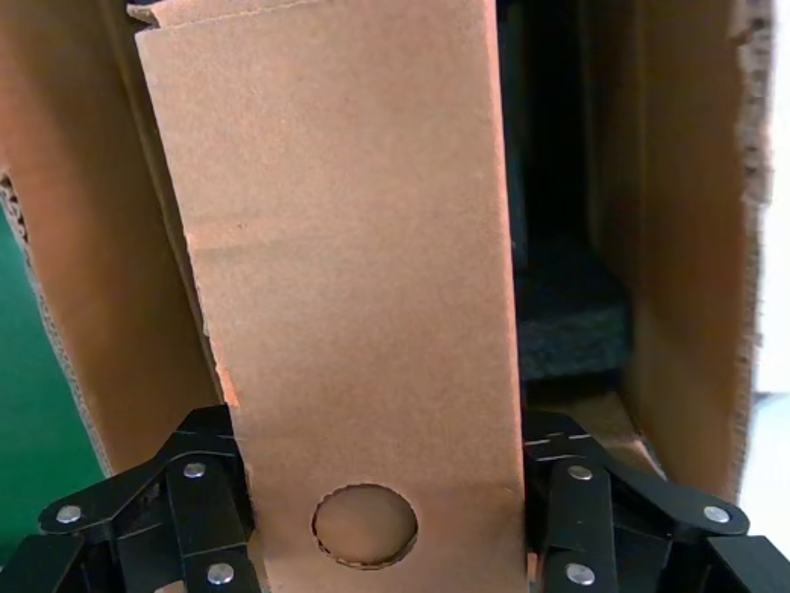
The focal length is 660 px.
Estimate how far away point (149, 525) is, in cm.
12.2
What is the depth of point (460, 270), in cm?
11.3
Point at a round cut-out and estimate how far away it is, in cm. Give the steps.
Position in the image: (366, 525)
Opposite edges: (311, 526), (417, 526)
Size in pixels = 417 - 311 = 106 px
Actual size ≈ 2.2 cm
Depth = focal length * actual size / size in pixels = 660 * 2.2 / 106 = 13.7 cm
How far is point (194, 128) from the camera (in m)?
0.107
